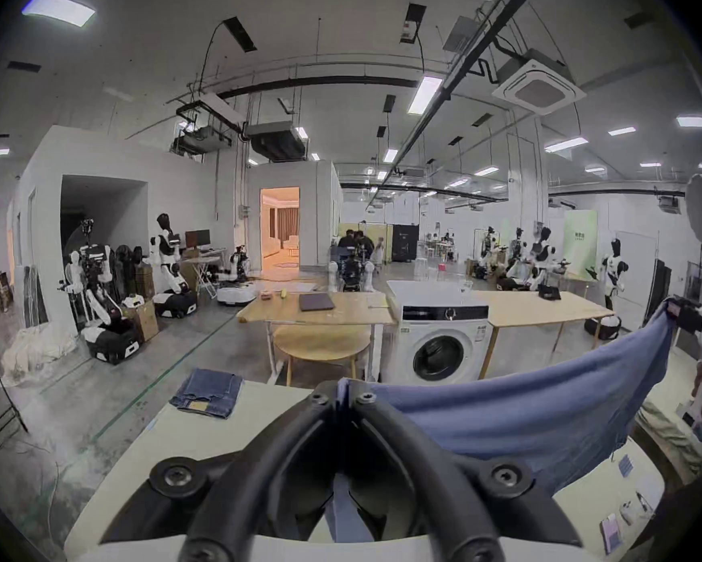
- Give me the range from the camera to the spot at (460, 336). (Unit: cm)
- approx. 128.3 cm
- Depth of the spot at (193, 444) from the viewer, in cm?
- approx. 50.6 cm
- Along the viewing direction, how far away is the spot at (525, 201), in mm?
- approx. 4937 mm
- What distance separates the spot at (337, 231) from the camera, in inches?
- approx. 271.0 in
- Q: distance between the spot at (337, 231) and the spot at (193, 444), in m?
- approx. 6.705 m
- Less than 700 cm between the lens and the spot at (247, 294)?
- yes
